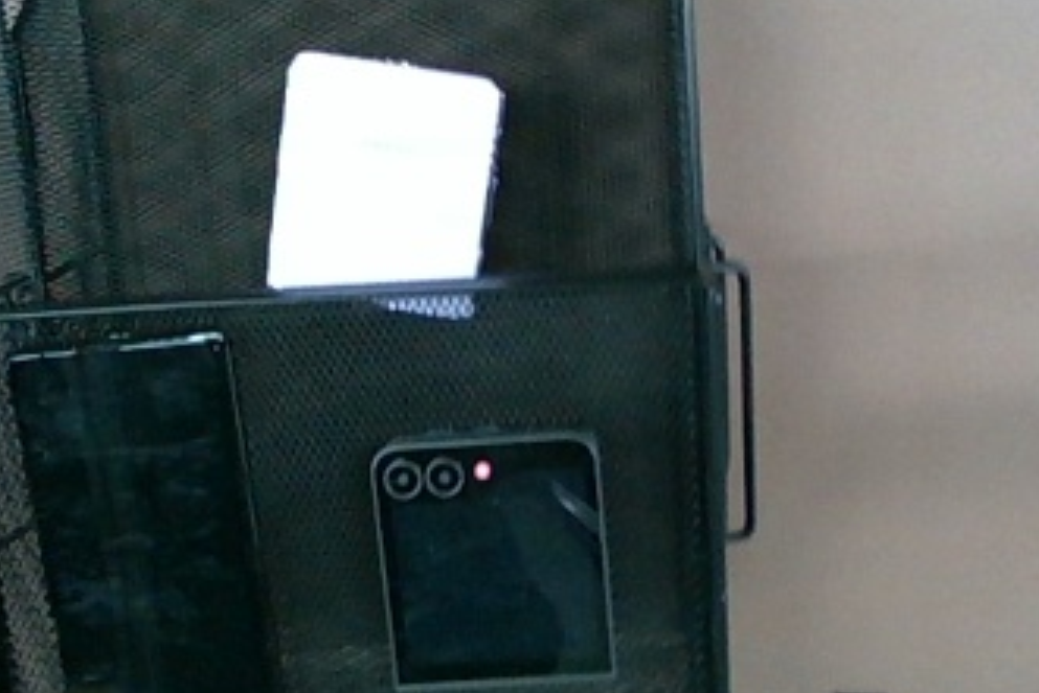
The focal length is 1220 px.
Q: If the image were mirrored left-to-right, which side would the small squarish black phone at pixel (491, 559) be on relative to the long slim black phone at pixel (145, 553), right or left?
A: left
Q: If this photo were mirrored by mistake, on which side of the pale lilac-white phone at pixel (381, 170) would the long slim black phone at pixel (145, 553) appear, left or right?
A: right
